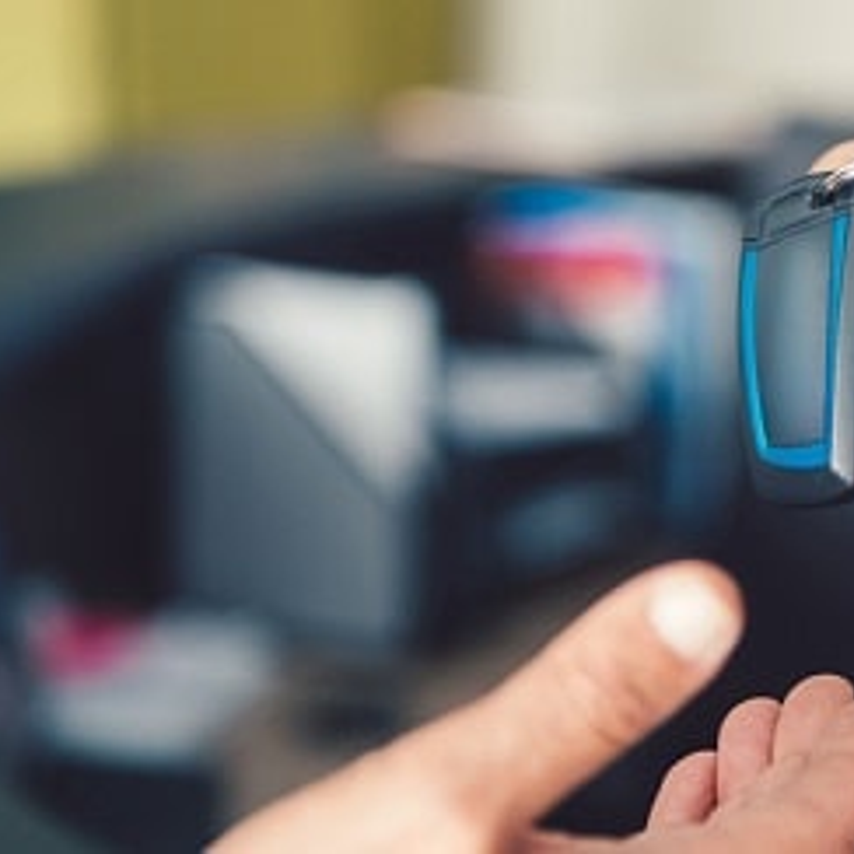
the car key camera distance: 0.761 m.
